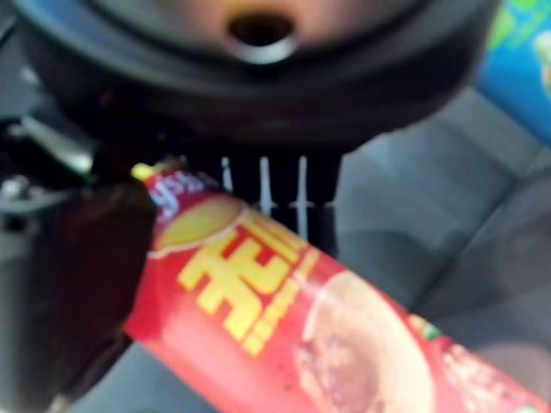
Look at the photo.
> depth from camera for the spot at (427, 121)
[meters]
0.220 m
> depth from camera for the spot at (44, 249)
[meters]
0.047 m
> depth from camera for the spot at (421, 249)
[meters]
0.203 m
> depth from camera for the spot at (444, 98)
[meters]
0.058 m
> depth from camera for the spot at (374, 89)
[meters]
0.051 m
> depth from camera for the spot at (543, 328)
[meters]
0.103 m
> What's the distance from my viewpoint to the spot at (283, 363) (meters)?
0.070 m
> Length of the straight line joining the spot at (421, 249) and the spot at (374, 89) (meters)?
0.186 m
